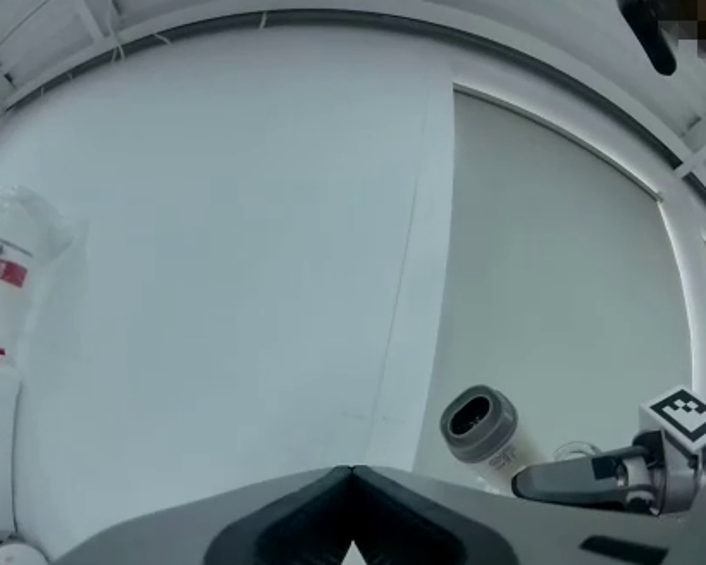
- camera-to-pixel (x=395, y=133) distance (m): 0.78
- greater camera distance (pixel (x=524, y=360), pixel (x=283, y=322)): pixel (x=524, y=360)
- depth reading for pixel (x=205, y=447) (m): 0.41
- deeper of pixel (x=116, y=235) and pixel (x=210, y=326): pixel (x=116, y=235)
